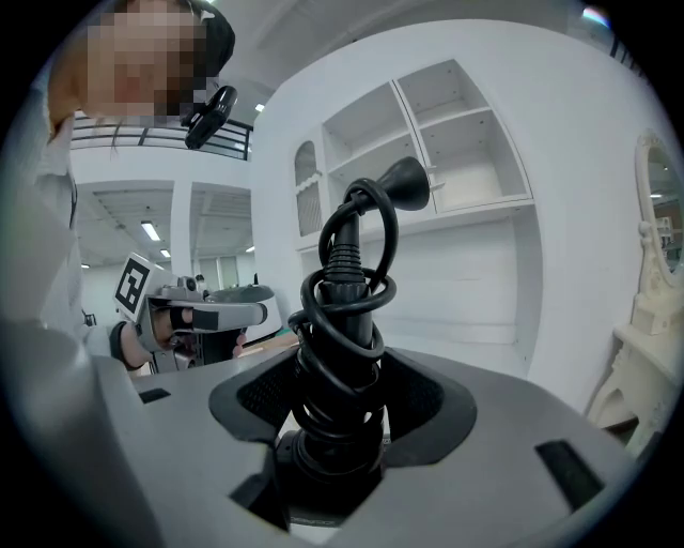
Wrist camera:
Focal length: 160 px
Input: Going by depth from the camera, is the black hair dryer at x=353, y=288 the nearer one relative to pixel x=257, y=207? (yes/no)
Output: yes
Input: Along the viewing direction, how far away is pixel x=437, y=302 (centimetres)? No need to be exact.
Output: about 67 centimetres
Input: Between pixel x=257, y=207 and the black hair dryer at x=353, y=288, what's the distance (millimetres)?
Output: about 2196 millimetres
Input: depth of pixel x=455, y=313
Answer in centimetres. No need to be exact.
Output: about 62 centimetres
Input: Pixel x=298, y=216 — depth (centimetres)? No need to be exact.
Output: about 84 centimetres
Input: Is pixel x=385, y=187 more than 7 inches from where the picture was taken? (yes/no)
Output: no
